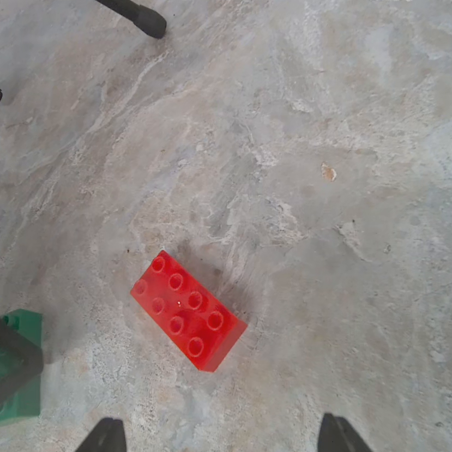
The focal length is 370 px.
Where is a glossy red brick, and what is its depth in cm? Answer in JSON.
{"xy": [197, 322], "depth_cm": 19.8}
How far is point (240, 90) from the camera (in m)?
0.270
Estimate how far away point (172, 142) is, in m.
0.276
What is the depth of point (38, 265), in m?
0.281
